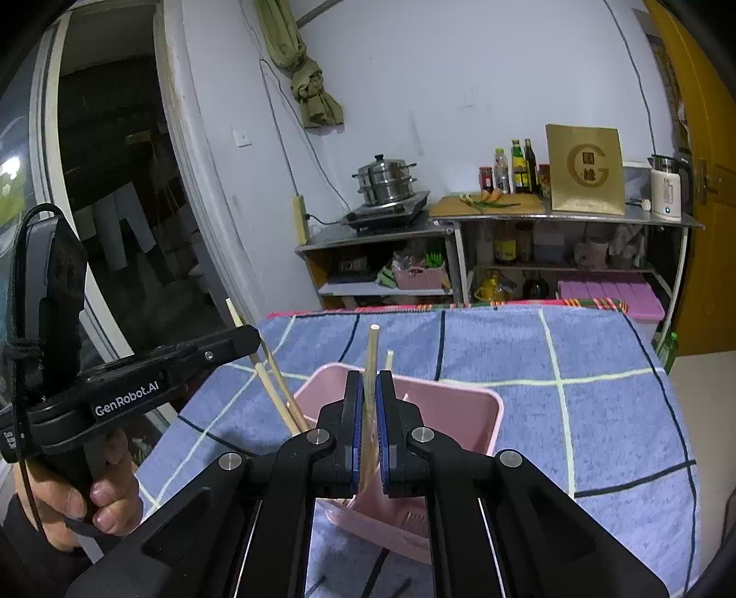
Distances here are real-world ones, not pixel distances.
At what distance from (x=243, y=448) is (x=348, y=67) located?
1.707 metres

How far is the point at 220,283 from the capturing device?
168.6 cm

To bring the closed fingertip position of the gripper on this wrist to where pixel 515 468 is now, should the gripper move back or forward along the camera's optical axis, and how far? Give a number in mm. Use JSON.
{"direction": "back", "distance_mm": 69}

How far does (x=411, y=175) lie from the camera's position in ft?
4.482

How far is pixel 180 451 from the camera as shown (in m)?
0.339

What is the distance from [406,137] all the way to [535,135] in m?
0.658

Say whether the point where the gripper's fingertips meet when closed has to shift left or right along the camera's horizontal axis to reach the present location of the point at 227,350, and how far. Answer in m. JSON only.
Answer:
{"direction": "left", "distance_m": 0.081}

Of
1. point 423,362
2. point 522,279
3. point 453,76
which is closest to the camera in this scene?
point 423,362

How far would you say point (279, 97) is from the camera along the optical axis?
110.6 cm

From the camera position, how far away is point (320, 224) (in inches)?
56.76

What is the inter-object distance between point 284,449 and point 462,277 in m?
1.109

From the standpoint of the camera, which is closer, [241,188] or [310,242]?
[241,188]

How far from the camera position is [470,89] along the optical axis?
0.984 metres

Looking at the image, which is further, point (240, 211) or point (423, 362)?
point (240, 211)

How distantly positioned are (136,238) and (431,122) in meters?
2.555

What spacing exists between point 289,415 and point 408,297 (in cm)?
112.9

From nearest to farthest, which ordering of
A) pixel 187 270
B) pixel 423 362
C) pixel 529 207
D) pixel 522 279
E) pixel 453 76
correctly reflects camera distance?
1. pixel 423 362
2. pixel 529 207
3. pixel 453 76
4. pixel 522 279
5. pixel 187 270

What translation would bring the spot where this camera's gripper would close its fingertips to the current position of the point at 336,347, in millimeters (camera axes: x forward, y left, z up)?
(357, 53, -30)

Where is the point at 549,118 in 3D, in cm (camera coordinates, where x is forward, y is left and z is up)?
(88.5, -85.5, 89.0)

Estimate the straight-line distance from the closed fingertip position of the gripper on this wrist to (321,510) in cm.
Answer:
21.0

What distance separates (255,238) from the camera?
1112mm

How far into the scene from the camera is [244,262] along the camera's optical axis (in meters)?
1.109

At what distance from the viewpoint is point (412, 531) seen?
0.198 meters

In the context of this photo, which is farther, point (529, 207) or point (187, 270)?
point (187, 270)

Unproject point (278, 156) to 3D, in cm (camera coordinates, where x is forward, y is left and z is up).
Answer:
(115.7, 41.8, 72.4)

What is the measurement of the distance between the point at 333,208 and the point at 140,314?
2.424 m

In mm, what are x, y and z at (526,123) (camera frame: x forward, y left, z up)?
(959, -751, 872)
